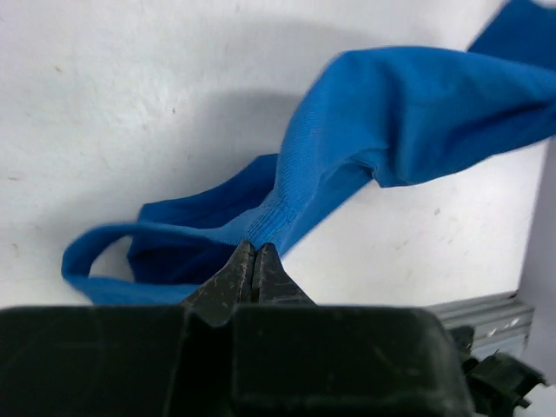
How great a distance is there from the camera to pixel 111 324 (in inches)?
1.33

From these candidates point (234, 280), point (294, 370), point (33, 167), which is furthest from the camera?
point (33, 167)

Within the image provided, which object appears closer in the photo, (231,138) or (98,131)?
(98,131)

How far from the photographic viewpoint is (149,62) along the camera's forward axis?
31.0 centimetres

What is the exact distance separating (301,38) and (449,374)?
1.319ft

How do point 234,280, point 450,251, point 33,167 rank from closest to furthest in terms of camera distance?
1. point 234,280
2. point 33,167
3. point 450,251

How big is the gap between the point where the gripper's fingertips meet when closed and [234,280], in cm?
5.1

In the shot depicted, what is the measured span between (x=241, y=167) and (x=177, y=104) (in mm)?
90

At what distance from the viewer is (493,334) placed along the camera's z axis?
0.661 meters

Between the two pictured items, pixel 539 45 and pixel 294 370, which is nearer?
pixel 294 370

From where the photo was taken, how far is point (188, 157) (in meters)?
0.340

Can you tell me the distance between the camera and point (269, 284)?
9.5 cm

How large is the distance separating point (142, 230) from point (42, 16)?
18.9 centimetres

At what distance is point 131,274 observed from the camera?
328mm

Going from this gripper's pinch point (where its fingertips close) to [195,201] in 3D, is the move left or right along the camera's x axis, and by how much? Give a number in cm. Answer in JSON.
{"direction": "left", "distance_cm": 7.1}

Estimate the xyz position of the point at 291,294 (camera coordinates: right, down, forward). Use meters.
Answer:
(0.005, 0.021, 0.088)

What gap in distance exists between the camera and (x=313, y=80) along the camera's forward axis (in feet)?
1.281

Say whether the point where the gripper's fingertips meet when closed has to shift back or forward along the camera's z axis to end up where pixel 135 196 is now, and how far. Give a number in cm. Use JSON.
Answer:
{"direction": "forward", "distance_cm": 17.4}

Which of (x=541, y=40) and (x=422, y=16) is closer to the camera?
(x=541, y=40)

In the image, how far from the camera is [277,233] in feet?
0.479

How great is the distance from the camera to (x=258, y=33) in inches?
13.87

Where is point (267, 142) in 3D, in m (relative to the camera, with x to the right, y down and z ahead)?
(-0.005, -0.076, 0.377)

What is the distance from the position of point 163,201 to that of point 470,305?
569 millimetres

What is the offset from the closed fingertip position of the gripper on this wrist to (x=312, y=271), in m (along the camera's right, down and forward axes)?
(0.057, 0.059, 0.285)

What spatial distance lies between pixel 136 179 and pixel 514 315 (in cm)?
75.8

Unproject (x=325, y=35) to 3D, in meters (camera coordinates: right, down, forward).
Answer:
(0.062, -0.202, 0.388)

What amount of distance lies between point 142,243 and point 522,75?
0.345 meters
